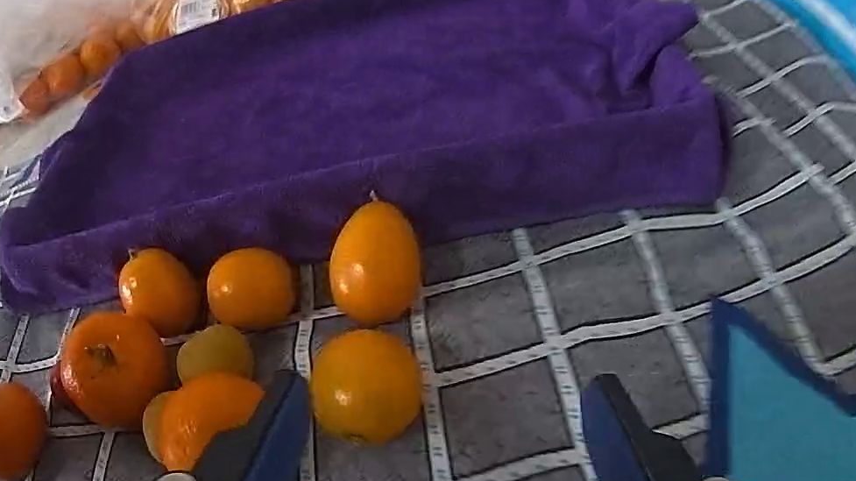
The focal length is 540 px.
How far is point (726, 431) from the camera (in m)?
0.138
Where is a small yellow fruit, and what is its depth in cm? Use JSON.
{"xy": [217, 350], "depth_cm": 16.7}
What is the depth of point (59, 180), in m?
0.241
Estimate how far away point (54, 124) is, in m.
0.367
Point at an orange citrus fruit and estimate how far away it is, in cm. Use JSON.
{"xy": [364, 389], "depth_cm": 14.8}
